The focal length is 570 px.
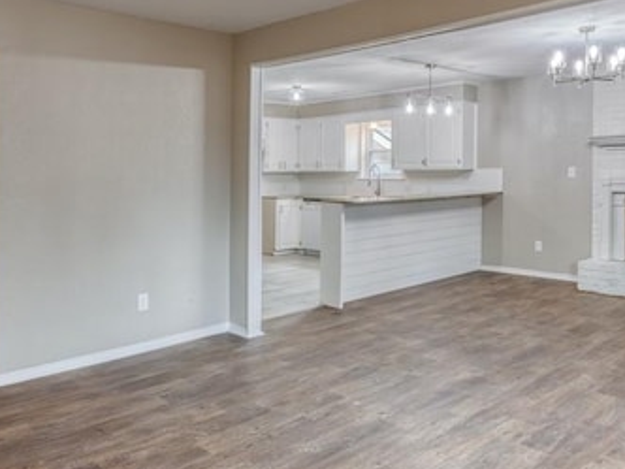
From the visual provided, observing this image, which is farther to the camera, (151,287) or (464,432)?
(151,287)

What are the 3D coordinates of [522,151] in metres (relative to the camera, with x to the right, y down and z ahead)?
(2.70, -1.07, 7.06)

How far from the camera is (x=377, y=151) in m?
8.75

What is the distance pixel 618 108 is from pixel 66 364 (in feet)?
19.5

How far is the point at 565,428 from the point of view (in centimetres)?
301

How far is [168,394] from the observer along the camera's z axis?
3598 millimetres

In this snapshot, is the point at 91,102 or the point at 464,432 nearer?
the point at 464,432

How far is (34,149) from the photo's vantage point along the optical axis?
148 inches

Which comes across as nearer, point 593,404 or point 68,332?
point 593,404

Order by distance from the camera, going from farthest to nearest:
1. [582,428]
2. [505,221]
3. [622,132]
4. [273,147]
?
[273,147], [505,221], [622,132], [582,428]

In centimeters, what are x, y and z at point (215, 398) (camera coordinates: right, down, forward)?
(-57, 97, 351)

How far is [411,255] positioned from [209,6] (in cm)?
374

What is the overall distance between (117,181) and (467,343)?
9.55 feet

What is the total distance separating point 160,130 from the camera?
4.33m

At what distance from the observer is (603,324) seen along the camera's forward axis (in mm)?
4886

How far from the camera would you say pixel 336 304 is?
564 cm

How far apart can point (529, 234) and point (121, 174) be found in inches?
201

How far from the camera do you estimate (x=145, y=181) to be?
4284mm

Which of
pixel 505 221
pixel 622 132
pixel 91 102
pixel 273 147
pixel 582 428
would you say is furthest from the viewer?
pixel 273 147

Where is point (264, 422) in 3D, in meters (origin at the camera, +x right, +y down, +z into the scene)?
(-0.25, 1.01, 3.17)

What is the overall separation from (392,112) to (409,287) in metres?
2.72

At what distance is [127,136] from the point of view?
4.15 metres

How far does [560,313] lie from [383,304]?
1691 mm
